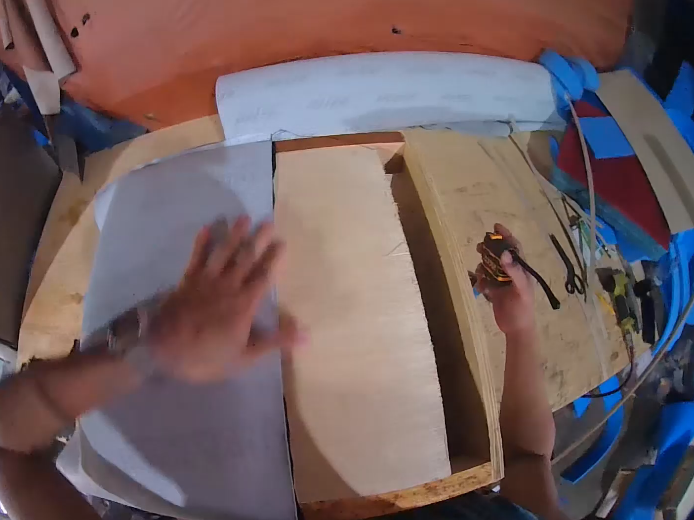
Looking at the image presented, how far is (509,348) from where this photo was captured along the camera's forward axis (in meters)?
0.367

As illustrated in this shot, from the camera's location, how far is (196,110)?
94.4cm

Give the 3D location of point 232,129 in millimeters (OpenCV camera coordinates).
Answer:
(-352, -410, 837)

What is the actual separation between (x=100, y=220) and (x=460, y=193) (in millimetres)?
876

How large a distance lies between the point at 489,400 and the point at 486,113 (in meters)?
1.018

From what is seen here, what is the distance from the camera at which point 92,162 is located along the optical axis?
92.1cm

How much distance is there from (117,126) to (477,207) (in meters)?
1.374

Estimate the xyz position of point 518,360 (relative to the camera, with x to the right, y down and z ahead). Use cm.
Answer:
(23.8, 13.7, 35.0)

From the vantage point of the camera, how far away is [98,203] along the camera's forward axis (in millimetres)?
304

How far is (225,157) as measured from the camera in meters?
0.318

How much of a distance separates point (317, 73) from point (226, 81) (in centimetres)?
28.4

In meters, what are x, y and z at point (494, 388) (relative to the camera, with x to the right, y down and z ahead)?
(0.133, 0.113, 0.228)

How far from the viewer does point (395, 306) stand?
0.842 ft

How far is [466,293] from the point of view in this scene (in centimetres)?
26.6

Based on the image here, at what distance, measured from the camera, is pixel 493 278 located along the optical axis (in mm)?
373

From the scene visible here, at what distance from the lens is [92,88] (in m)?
0.707

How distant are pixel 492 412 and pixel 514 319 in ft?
0.538
